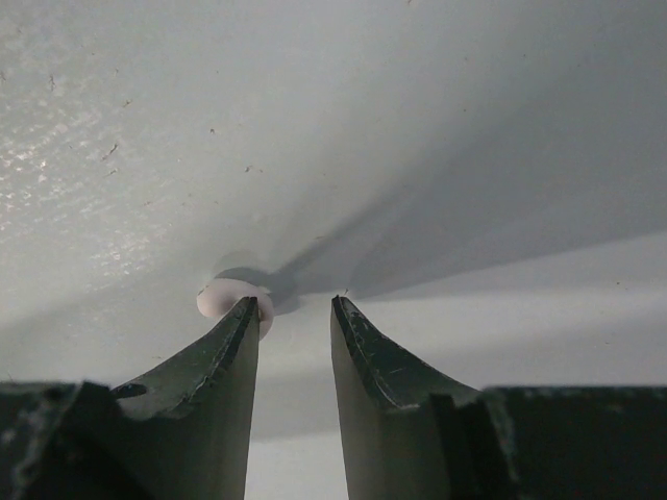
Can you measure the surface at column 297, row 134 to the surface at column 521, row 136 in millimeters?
53 millimetres
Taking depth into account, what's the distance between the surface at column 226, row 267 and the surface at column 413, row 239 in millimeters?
61 millimetres
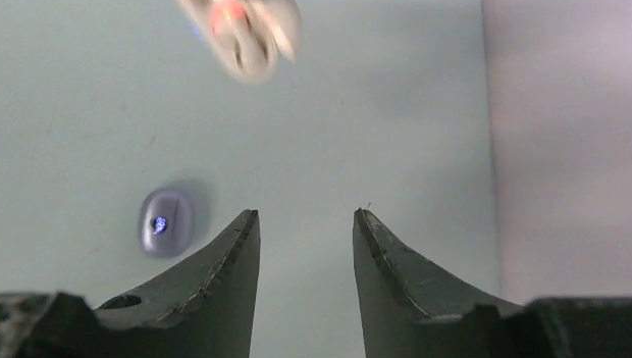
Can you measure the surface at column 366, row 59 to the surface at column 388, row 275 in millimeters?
460 millimetres
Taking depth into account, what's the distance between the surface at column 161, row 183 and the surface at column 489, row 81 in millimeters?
461 millimetres
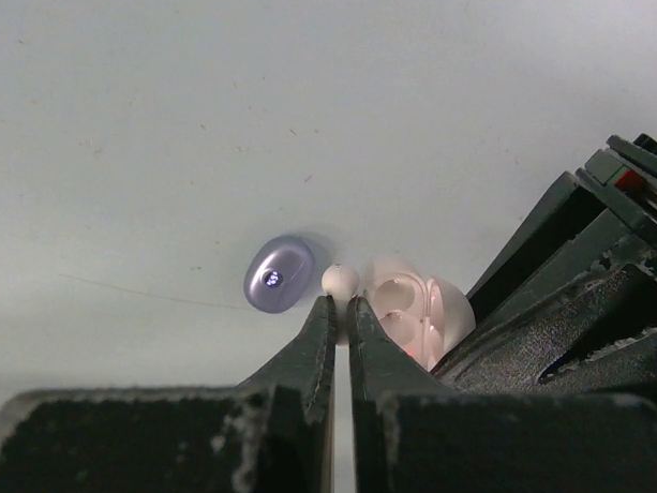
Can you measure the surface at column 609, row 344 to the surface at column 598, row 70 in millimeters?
355 millimetres
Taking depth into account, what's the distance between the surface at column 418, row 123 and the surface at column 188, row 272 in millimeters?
215 millimetres
